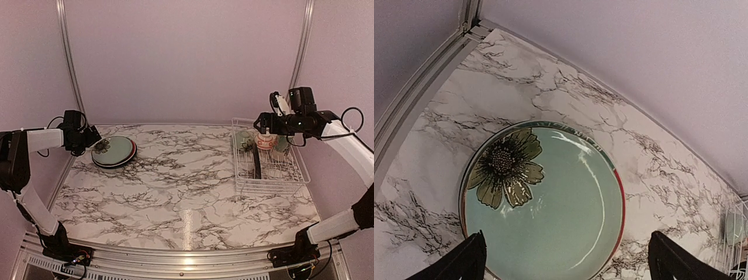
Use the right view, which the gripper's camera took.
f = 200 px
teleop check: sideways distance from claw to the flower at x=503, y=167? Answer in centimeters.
About 6.9 cm left.
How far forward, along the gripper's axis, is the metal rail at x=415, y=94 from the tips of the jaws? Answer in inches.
6.5 in from the fingertips.
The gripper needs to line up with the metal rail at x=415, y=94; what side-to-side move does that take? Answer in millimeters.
About 214 mm left, I think.
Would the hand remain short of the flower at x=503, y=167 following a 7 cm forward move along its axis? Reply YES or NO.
YES
